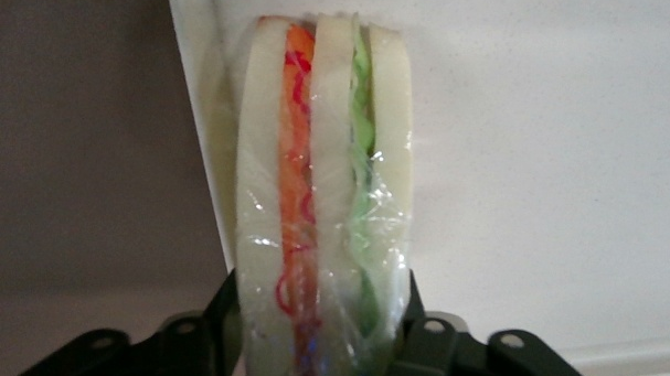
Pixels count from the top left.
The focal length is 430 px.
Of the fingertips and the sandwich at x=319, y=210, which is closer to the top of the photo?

the sandwich at x=319, y=210

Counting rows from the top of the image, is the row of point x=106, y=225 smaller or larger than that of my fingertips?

smaller

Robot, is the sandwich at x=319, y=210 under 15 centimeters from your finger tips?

yes

